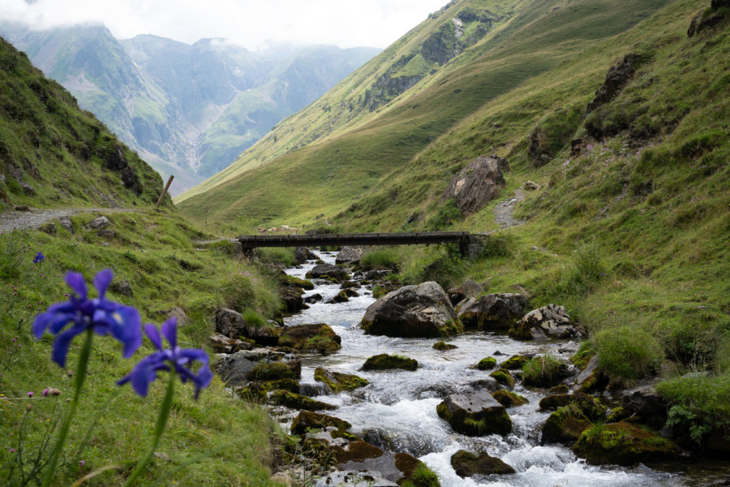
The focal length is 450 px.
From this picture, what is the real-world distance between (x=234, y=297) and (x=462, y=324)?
10408mm

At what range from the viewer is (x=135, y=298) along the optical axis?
13375 mm

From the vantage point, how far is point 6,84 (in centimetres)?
2411

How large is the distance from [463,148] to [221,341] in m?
56.0

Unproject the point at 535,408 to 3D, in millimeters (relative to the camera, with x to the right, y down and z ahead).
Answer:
(4313, 4169, 11422)

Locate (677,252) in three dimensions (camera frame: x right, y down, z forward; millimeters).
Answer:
(12091, 361, 17484)

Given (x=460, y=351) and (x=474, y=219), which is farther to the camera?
(x=474, y=219)

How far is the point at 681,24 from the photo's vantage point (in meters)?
44.7

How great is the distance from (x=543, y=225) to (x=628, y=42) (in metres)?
54.3

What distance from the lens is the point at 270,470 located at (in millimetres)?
7117

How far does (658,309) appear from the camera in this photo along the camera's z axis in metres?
14.3

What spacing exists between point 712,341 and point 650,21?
71.3m

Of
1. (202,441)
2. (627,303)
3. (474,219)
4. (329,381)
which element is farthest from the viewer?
(474,219)

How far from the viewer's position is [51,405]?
5469mm

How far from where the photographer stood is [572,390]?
12219mm

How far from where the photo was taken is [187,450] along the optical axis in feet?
20.0

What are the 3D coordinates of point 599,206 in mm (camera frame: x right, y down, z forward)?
(13027, -2055, 25172)

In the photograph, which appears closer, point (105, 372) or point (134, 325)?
point (134, 325)

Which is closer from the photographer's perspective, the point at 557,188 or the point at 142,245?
the point at 142,245

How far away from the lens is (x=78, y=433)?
5.18 metres

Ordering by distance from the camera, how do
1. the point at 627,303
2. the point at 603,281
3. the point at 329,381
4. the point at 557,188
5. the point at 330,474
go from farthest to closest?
the point at 557,188, the point at 603,281, the point at 627,303, the point at 329,381, the point at 330,474

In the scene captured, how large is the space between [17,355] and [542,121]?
1905 inches

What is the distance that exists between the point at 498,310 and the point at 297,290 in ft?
43.3
